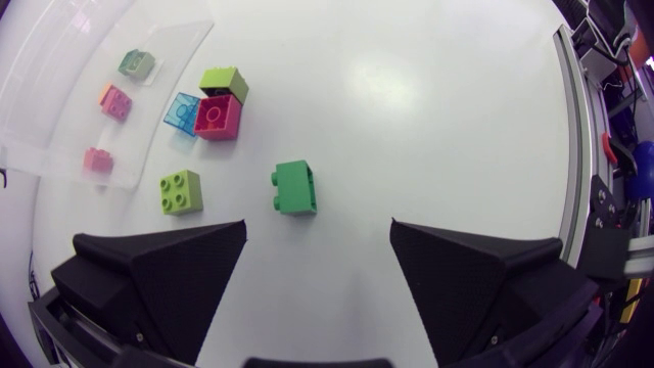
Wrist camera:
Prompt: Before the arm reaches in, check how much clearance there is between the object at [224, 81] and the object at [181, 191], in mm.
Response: 65 mm.

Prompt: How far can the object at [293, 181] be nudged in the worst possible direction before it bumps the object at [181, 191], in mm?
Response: 70 mm.

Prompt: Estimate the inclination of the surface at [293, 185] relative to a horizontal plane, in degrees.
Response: 0°.

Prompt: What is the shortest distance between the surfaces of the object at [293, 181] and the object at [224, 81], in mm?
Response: 77 mm.

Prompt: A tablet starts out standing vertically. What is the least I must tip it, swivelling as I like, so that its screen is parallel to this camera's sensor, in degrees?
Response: 80°.

